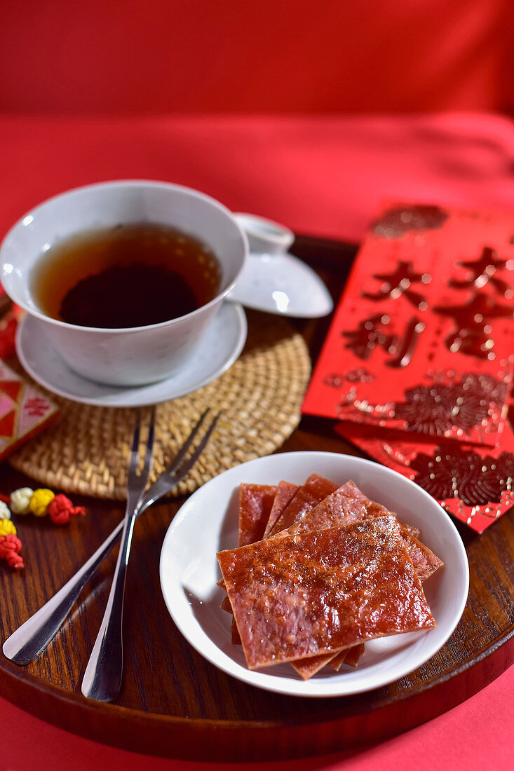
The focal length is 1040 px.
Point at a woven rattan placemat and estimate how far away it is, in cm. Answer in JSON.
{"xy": [229, 446], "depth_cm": 47.3}
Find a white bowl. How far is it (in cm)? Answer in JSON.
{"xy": [221, 533], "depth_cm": 42.1}
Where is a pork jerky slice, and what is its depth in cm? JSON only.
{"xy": [322, 591], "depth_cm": 38.3}
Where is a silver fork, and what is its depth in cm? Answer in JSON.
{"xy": [112, 619], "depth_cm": 40.5}
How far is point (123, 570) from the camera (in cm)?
41.8
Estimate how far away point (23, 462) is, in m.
0.46
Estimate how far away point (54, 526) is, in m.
0.45
